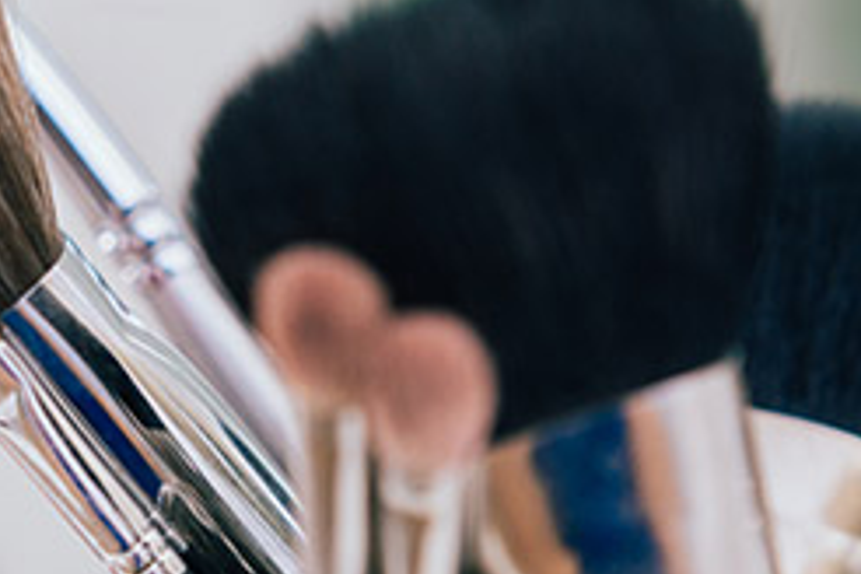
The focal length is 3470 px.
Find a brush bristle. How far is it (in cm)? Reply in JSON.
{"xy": [523, 166], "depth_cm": 27.6}
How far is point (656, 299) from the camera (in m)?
0.279
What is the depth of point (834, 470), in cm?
29.8
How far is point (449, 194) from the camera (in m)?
0.276
